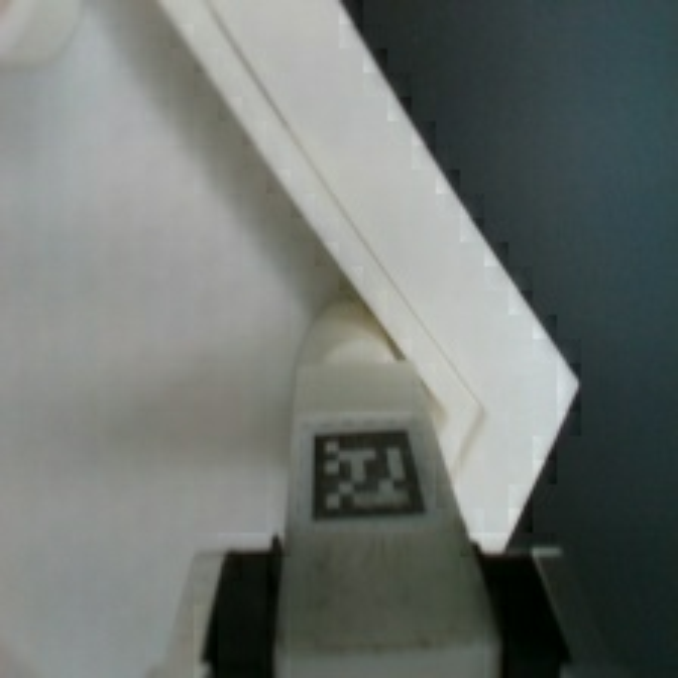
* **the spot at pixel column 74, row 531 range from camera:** 6 in
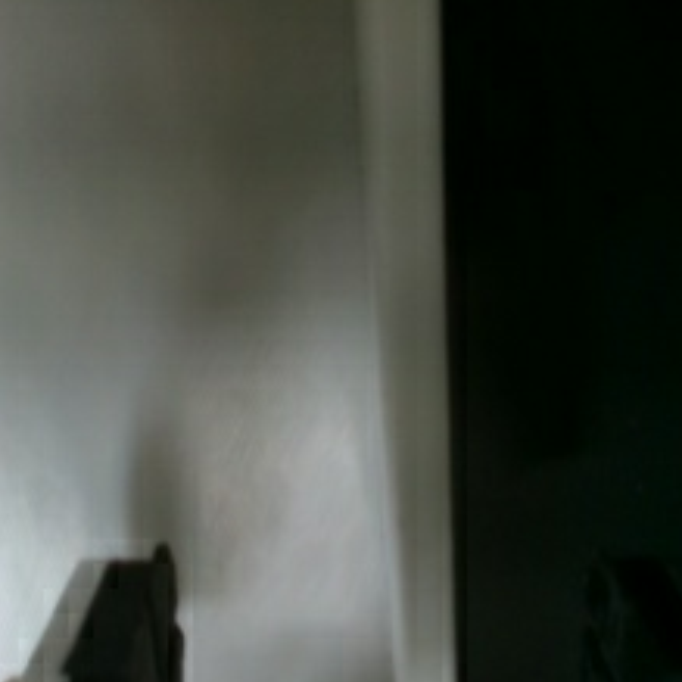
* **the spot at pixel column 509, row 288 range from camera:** 3 in
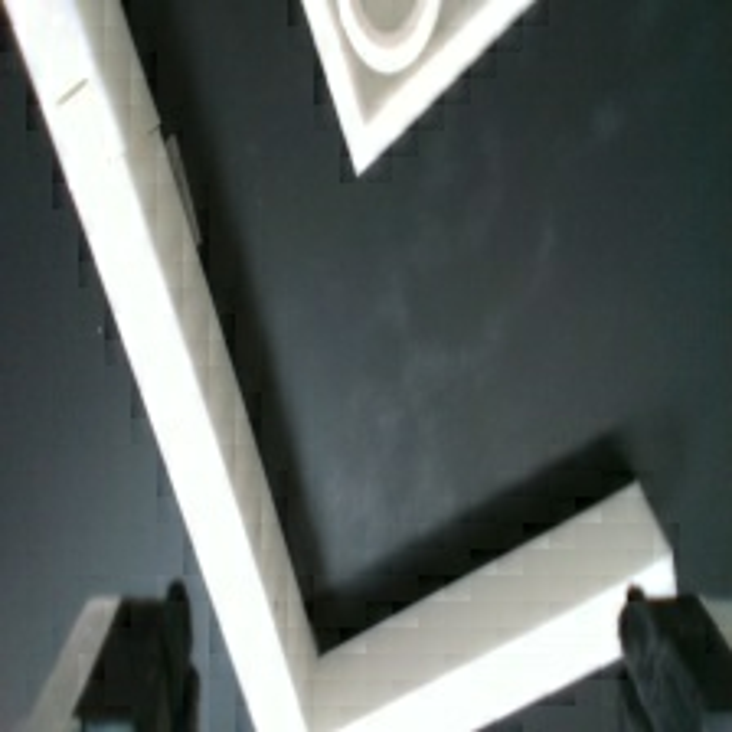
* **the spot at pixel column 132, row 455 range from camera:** 9 in
